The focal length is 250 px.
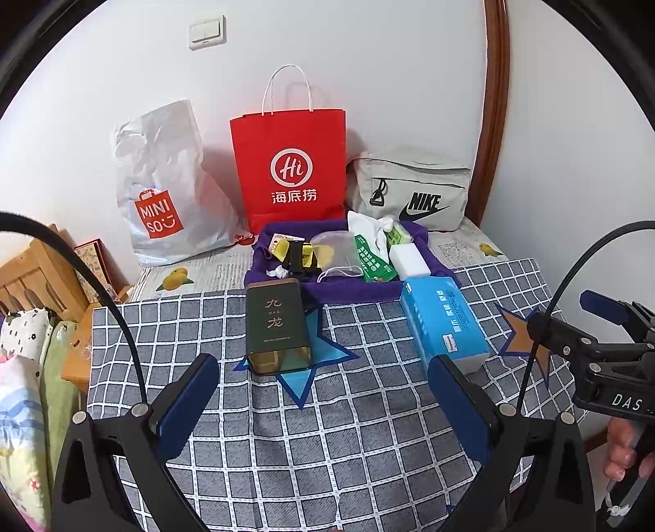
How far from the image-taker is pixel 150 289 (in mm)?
435

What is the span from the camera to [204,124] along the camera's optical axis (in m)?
0.475

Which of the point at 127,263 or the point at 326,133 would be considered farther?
the point at 127,263

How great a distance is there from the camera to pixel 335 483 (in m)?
0.214

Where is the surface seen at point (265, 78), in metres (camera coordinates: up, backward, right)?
(0.481, -0.432, -0.134)

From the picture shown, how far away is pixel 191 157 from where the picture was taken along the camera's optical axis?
1.198ft

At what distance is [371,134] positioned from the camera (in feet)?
1.889

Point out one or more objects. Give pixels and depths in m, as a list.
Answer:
- blue tissue pack (442,319): 0.315 m
- purple tray (334,293): 0.400 m
- red paper bag (287,164): 0.466 m

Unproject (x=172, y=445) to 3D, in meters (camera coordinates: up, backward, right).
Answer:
(-0.055, -0.061, -0.051)

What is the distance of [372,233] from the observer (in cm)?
48.6

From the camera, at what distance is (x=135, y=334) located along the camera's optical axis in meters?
0.348

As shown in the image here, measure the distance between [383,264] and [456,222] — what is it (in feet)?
1.023

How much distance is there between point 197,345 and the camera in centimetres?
34.7

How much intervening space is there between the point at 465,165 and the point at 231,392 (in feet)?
2.362

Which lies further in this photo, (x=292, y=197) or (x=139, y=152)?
(x=292, y=197)

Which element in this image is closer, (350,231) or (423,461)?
(423,461)

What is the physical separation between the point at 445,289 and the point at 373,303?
0.123 meters

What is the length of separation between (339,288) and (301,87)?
488mm
